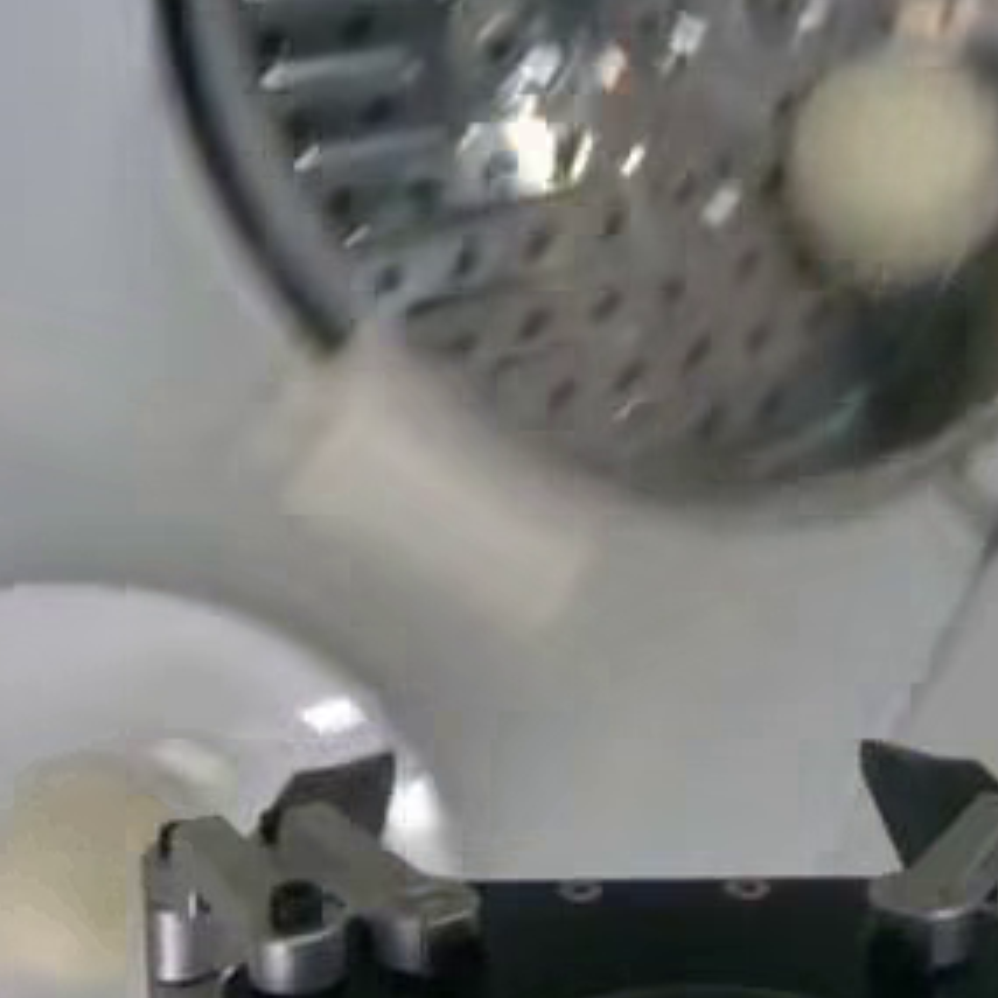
- steamer position in the image: (611,162)
- object width the baozi at pixel (898,162): 73 mm.
